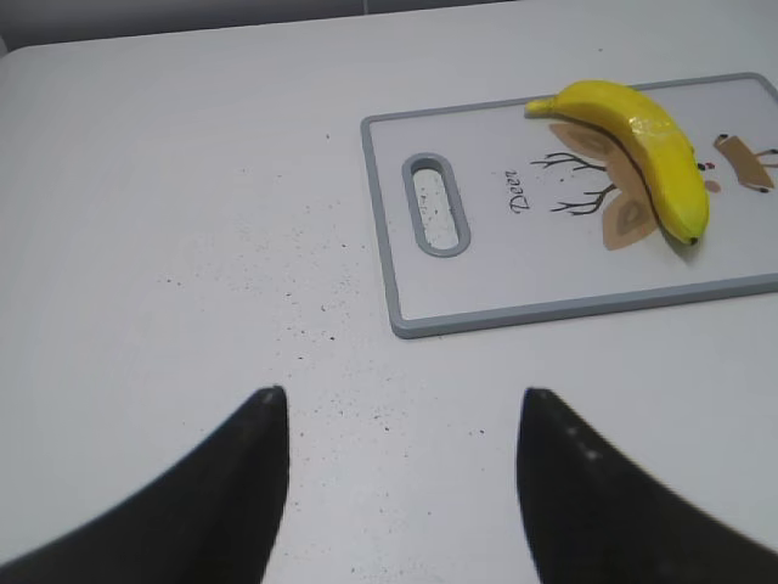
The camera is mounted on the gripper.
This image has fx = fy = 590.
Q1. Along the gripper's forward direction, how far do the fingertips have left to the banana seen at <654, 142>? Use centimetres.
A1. Still 34.7 cm.

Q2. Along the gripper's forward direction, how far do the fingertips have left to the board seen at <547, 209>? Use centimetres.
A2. Still 33.7 cm.

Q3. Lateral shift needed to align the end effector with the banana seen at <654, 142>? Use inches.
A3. Probably 7.4 in right.

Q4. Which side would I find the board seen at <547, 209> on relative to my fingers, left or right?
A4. Right, I think.

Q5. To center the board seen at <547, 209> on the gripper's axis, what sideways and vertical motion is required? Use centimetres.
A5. It's 11.2 cm right and 3.9 cm down in the gripper's frame.

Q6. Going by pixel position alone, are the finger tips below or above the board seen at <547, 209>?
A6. The finger tips appear below the board seen at <547, 209> in the photo.

